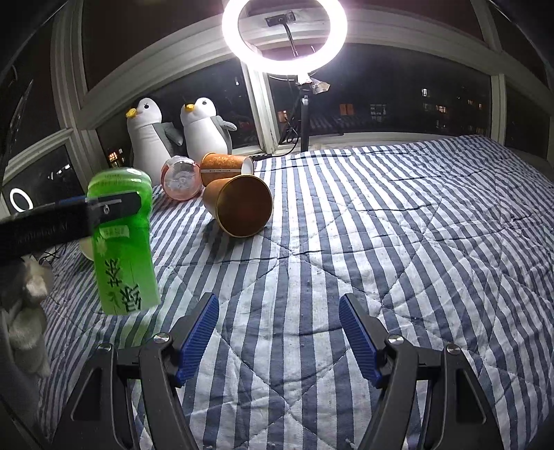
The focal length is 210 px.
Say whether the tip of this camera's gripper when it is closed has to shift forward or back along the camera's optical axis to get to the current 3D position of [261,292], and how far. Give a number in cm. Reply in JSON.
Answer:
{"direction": "forward", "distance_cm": 5.5}

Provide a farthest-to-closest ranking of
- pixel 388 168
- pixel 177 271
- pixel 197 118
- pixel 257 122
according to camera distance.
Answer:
pixel 257 122 > pixel 197 118 > pixel 388 168 > pixel 177 271

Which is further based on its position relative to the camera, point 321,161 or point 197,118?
point 197,118

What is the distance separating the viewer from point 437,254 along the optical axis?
168mm

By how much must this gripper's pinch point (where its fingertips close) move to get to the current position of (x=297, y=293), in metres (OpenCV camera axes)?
(0.015, 0.008, 0.047)

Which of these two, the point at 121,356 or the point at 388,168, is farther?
the point at 388,168

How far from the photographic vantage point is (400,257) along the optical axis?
0.589 ft

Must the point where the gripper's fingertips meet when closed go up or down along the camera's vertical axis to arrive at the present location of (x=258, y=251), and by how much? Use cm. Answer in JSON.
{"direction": "up", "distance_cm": 2.5}

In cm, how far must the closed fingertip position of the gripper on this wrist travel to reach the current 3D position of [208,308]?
4.6

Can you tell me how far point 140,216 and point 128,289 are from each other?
0.060 meters

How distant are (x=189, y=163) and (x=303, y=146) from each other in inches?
9.96

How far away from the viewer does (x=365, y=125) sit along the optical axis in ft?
1.748

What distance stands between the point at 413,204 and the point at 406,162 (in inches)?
6.51

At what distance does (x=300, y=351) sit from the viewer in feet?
0.443

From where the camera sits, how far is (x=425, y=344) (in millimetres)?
113

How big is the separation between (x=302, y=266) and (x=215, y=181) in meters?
0.157

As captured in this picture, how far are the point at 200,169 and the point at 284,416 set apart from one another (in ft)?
1.259

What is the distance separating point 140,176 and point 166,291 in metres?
0.124

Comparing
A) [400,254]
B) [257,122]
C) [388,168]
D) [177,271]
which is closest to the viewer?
[400,254]

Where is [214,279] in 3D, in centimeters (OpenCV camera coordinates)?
(-6.4, 4.0, 20.8)

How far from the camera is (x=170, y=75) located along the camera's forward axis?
41.9 centimetres

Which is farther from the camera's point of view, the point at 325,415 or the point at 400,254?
the point at 400,254

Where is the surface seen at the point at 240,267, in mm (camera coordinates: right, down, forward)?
(-38, 28, 215)

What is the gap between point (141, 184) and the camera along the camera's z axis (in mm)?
146

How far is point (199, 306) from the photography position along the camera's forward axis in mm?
100

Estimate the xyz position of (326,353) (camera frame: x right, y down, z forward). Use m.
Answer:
(0.033, 0.078, 0.130)

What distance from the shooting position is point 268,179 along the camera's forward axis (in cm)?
38.6
